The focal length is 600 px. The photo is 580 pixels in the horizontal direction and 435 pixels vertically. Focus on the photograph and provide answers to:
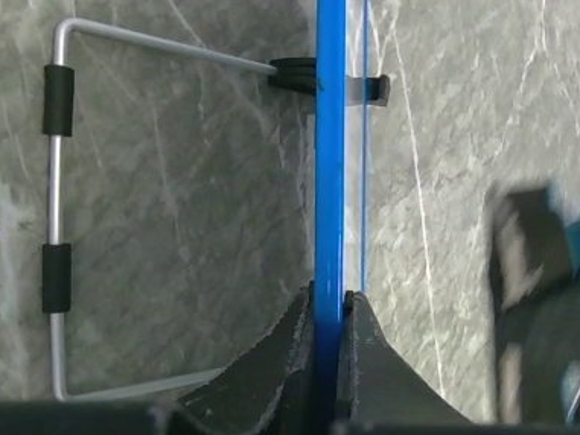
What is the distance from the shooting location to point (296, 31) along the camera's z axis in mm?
326

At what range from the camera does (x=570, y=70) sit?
1.837 feet

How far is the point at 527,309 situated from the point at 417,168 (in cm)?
26.1

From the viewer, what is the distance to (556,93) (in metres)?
0.54

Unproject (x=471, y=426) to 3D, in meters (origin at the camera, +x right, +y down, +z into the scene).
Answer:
(0.010, 0.011, 0.031)

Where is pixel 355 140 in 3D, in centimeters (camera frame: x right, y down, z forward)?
(4.0, -4.6, 35.8)

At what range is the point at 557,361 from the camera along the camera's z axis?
5.80 inches

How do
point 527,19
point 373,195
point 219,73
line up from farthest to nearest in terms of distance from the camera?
point 527,19 > point 373,195 > point 219,73

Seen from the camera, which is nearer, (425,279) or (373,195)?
(373,195)

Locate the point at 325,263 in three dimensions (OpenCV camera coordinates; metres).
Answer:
(0.007, 0.009, 0.120)

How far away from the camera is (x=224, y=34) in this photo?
11.63 inches

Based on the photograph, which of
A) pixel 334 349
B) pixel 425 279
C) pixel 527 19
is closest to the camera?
pixel 334 349

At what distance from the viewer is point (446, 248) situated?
421 mm

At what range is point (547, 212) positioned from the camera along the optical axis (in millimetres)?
141

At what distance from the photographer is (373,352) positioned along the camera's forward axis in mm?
99

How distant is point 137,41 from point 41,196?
0.256 ft

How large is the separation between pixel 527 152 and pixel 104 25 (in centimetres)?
37.5

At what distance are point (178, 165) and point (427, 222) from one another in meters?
0.19

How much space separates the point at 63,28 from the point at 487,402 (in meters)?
0.40

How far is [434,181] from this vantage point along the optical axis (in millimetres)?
410

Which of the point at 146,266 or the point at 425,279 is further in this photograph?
the point at 425,279

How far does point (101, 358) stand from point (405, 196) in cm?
21.6
